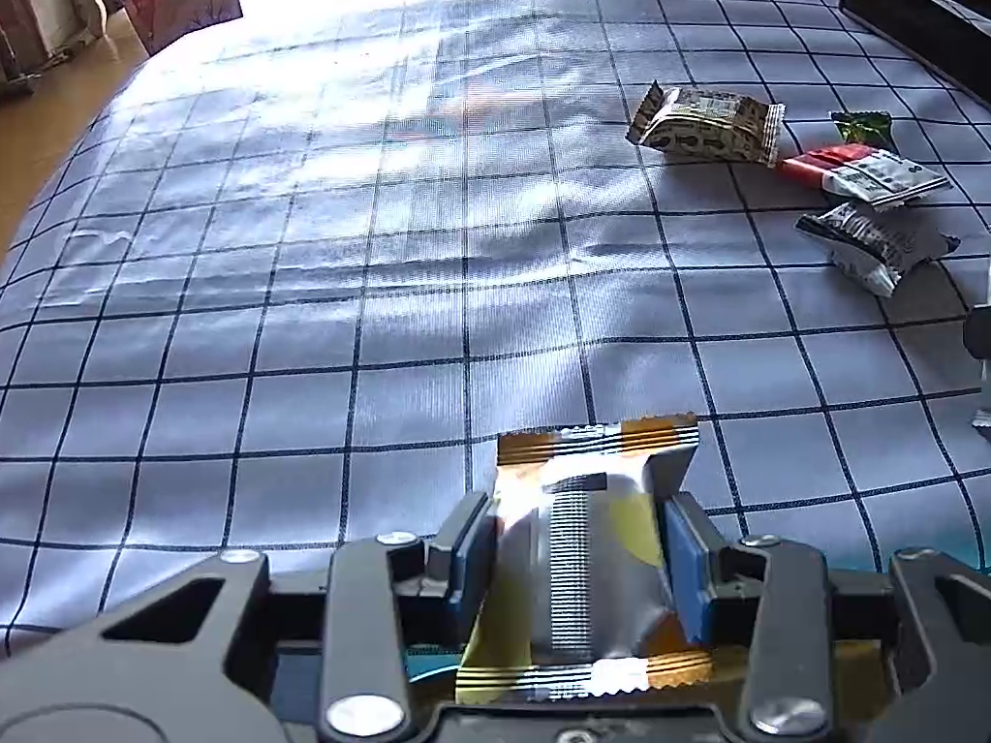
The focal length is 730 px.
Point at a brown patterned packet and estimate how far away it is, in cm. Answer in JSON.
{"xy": [684, 118], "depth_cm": 32.3}
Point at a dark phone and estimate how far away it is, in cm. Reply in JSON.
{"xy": [904, 17], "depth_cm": 43.0}
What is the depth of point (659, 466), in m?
0.152
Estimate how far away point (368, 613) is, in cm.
7.7
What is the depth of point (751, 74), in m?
0.385
